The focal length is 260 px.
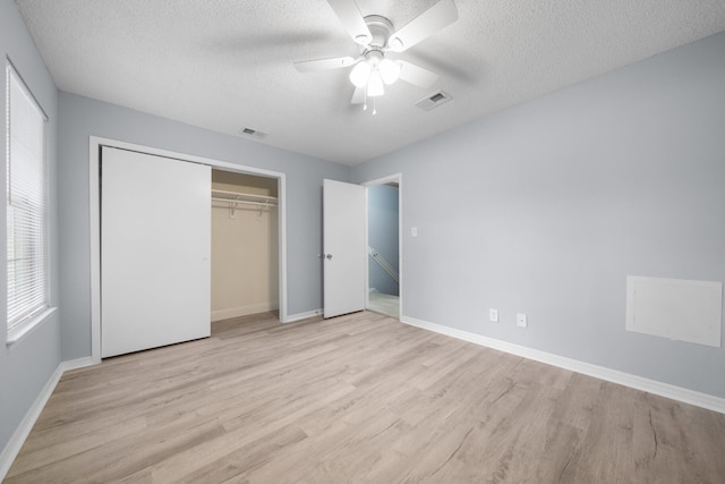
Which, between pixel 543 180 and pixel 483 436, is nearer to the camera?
pixel 483 436

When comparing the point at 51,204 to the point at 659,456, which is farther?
the point at 51,204

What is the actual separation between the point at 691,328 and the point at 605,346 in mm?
490

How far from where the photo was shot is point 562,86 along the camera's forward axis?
2262mm

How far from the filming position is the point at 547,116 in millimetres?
2379

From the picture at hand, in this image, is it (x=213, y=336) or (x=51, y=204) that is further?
(x=213, y=336)

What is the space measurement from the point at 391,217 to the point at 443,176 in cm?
298

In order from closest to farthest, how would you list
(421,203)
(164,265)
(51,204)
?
(51,204) < (164,265) < (421,203)

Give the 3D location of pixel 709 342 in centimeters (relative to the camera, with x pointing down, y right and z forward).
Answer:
(66, 227, 171)

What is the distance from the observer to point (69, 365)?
227 centimetres

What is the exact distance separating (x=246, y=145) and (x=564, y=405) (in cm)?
401

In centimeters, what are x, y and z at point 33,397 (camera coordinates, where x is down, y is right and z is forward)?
(96, -203, 161)

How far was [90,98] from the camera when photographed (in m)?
2.40

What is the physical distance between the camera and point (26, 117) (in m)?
1.70

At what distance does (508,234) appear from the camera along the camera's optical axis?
2.61m

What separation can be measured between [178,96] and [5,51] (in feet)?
3.67

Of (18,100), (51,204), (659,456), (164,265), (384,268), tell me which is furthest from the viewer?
(384,268)

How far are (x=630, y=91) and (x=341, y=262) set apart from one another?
3.43 m

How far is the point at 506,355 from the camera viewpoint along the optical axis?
2516 mm

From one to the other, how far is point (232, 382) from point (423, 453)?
1503 mm

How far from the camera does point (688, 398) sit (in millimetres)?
1754

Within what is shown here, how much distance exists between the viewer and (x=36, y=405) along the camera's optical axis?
1.64 meters

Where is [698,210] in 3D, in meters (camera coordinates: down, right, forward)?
(-0.21, 2.24, 1.74)
